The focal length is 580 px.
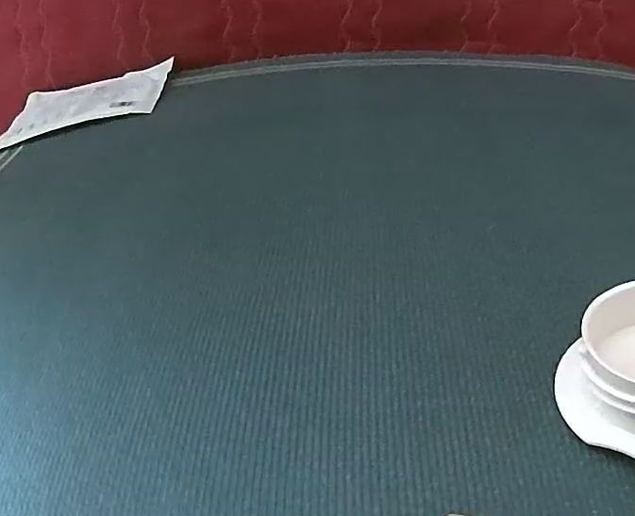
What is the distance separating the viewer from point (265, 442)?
0.514 feet

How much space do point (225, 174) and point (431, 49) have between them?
0.863ft

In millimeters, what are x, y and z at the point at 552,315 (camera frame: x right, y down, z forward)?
(80, 19, 189)

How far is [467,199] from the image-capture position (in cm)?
26.0

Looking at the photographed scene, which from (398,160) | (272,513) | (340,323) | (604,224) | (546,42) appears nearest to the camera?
(272,513)

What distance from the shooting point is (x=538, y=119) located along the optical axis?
344 mm

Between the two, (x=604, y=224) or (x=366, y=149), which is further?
(x=366, y=149)

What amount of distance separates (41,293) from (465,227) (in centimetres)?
18.5

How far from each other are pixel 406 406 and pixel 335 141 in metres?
0.19

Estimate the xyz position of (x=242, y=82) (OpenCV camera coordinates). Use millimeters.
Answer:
(-63, -135, 437)

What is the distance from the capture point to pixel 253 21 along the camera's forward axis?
0.47 metres

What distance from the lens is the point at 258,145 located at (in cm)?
33.0

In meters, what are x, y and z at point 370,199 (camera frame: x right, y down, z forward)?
(0.023, -0.027, 0.266)

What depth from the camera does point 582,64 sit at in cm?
45.9

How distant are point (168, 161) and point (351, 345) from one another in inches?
7.59

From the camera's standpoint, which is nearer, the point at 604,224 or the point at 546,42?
the point at 604,224

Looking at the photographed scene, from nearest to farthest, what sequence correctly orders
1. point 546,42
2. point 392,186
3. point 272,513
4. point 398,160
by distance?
point 272,513
point 392,186
point 398,160
point 546,42

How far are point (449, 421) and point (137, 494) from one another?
9.1 cm

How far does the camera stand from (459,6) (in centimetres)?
46.1

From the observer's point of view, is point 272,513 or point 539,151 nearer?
point 272,513

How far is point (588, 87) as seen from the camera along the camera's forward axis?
0.40m

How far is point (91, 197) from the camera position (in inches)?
12.01

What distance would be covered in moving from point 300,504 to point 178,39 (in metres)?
0.44
